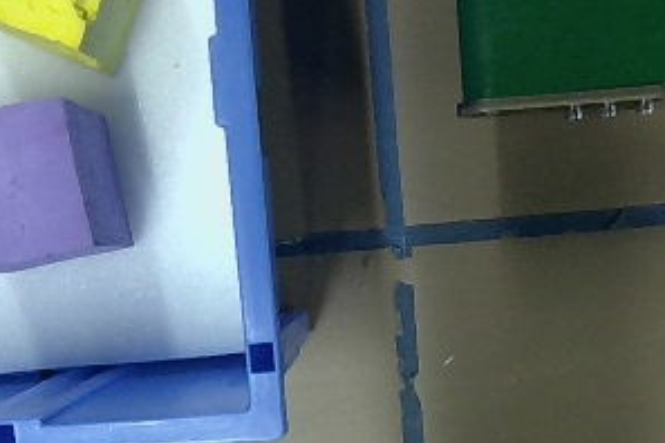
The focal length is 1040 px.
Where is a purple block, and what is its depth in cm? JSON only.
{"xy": [25, 180], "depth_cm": 40.7}
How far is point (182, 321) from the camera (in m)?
0.471
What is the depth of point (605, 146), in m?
0.484
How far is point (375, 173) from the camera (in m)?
0.490
